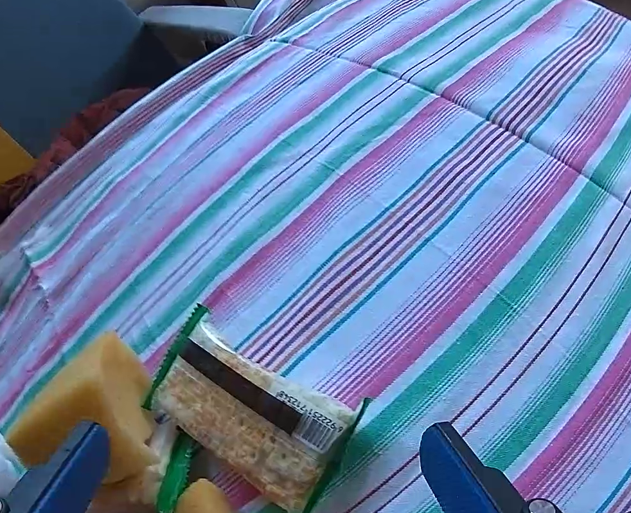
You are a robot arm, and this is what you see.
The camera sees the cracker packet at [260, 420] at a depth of 15.1 cm.
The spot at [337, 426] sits 14.3 cm from the camera.
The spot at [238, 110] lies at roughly 32.1 cm from the camera.
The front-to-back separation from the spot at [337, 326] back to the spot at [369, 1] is 17.9 cm.
